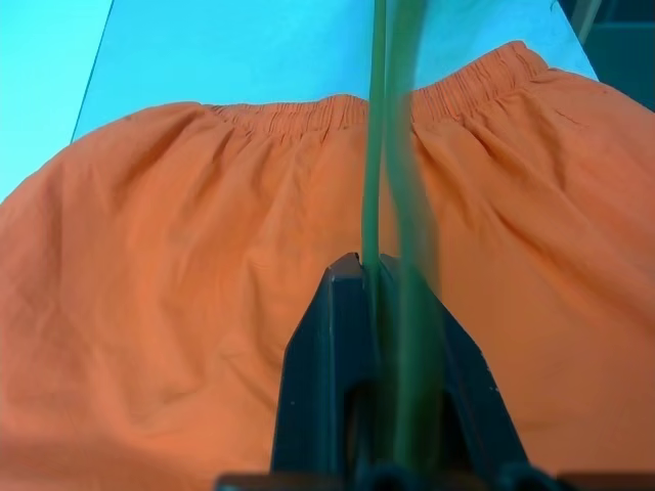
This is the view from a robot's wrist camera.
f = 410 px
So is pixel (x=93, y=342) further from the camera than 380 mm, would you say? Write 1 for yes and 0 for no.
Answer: 0
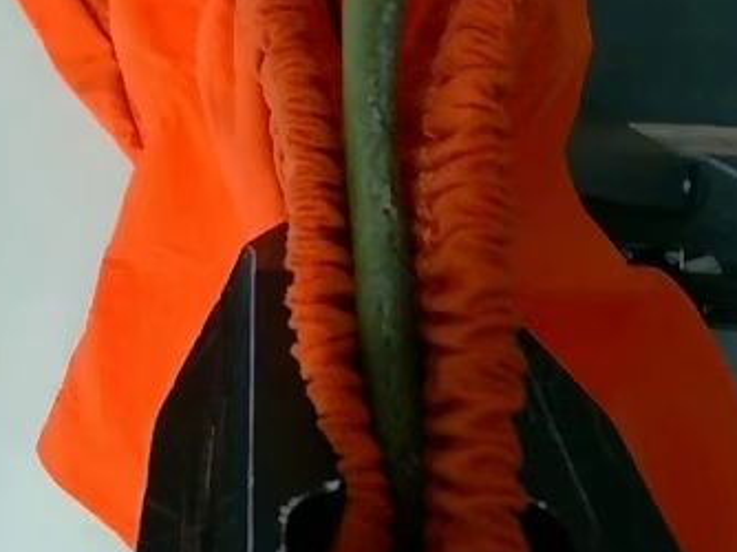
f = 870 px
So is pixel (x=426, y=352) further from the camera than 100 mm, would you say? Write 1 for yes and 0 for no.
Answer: 0
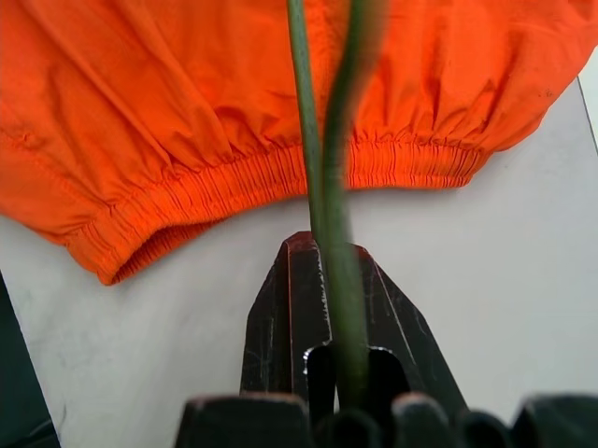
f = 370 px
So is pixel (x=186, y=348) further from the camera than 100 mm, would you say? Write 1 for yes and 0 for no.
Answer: 1
